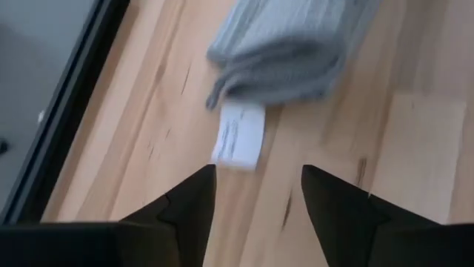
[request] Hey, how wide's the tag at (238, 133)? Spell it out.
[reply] Three centimetres.
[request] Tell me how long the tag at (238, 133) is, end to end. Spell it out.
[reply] Five centimetres.
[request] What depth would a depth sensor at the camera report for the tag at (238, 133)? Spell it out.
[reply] Eighteen centimetres.
